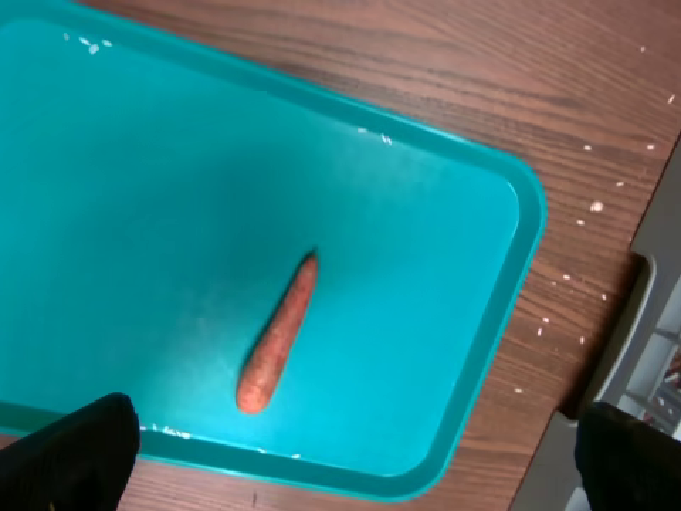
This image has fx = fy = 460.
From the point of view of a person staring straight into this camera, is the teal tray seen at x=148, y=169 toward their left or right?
right
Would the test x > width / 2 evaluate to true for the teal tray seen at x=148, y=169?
no
